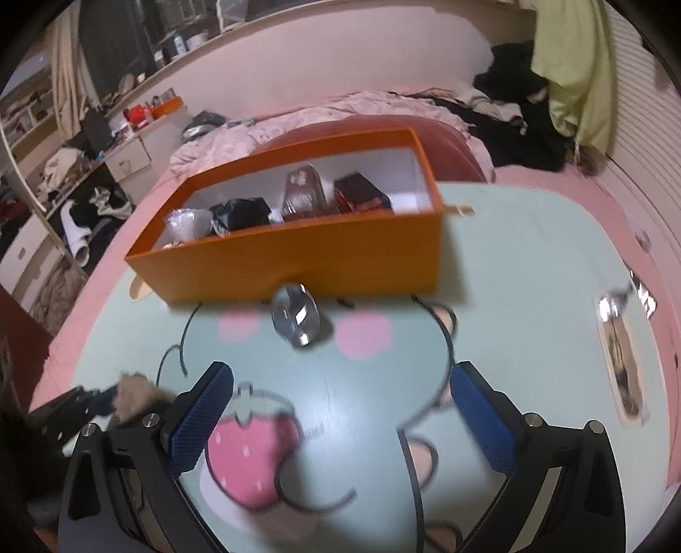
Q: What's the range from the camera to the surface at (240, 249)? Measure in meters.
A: 0.148 meters
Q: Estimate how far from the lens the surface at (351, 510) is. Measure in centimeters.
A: 9.8 centimeters
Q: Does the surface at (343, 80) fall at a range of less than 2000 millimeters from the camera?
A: yep
